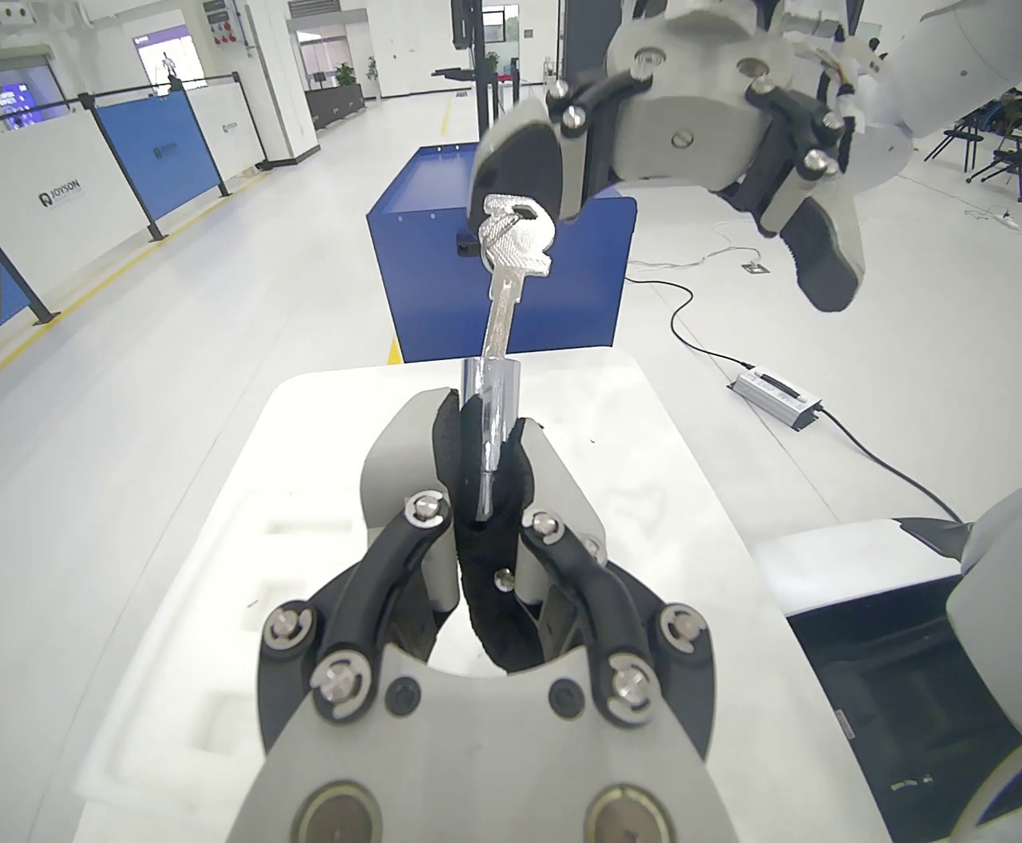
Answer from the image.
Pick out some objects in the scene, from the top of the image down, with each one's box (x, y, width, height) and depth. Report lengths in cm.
green potted plant: [334, 63, 22, 23], 558.1 cm
white partition panel: [188, 82, 77, 97], 427.0 cm
blue partition panel: [97, 92, 123, 127], 334.1 cm
blue partition panel: [367, 143, 270, 219], 65.7 cm
silver power adapter: [729, 366, 93, 64], 129.4 cm

